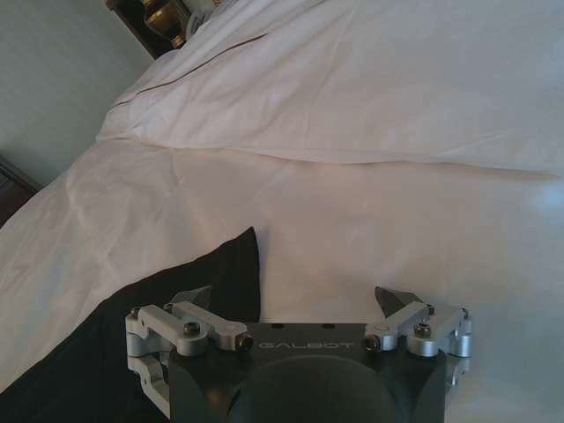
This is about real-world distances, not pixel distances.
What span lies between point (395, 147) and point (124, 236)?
39.7cm

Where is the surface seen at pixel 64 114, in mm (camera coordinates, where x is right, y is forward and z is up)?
(-1827, 2947, 867)

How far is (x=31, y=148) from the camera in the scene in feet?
9.386

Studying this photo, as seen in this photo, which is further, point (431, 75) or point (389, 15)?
point (389, 15)

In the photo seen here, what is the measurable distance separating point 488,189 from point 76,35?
11.702 ft

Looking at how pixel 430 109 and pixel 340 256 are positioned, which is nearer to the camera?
pixel 430 109

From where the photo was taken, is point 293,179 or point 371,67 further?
point 293,179

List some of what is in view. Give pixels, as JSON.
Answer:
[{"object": "shirt", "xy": [97, 358]}]

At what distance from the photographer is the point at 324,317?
224 mm

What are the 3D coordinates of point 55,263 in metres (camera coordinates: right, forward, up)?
(-0.380, 0.589, -0.083)

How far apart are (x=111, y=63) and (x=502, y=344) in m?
3.604

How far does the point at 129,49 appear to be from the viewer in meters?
3.119

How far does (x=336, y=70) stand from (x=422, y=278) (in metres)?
0.194

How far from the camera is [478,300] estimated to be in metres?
0.172

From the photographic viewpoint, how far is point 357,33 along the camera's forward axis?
0.969ft

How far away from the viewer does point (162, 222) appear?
43.3 centimetres

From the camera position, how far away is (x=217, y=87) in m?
0.477

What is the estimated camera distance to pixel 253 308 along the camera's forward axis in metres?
0.260
